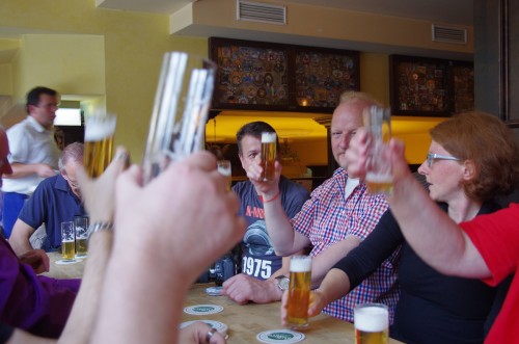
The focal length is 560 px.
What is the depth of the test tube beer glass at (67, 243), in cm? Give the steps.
Endpoints: (68, 221), (68, 261)
Actual size ~ 15.7 cm
Size in pixels = 261 - 221 = 40 px
Depth = focal length * actual size / size in pixels = 560 * 15.7 / 40 = 219.8 cm
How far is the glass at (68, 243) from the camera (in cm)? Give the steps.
Endpoints: (68, 221), (68, 261)
Actual size ~ 15.7 cm
Size in pixels = 261 - 221 = 40 px
Depth = focal length * actual size / size in pixels = 560 * 15.7 / 40 = 219.8 cm
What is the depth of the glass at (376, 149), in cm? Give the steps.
Endpoints: (377, 105), (378, 193)
Actual size ~ 15.9 cm
Size in pixels = sqrt((378 - 377)**2 + (193 - 105)**2) = 88 px
Depth = focal length * actual size / size in pixels = 560 * 15.9 / 88 = 101.2 cm
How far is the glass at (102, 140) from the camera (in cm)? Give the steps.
Endpoints: (102, 111), (94, 178)
Actual size ~ 11.9 cm
Size in pixels = sqrt((102 - 94)**2 + (178 - 111)**2) = 67 px
Depth = focal length * actual size / size in pixels = 560 * 11.9 / 67 = 99.5 cm
